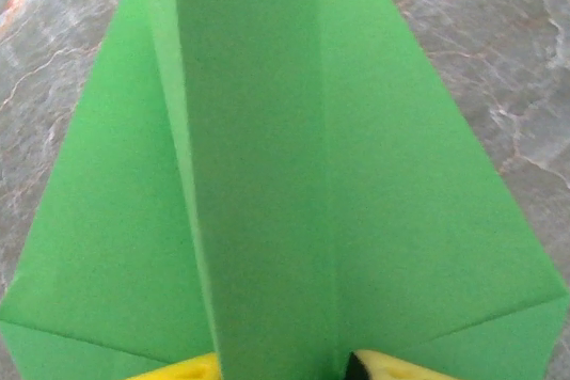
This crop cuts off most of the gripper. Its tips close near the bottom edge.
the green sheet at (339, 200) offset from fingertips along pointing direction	2.0 cm.
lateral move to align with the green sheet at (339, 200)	Right by 1.1 cm.
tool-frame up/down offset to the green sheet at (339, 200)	Up by 3.4 cm.
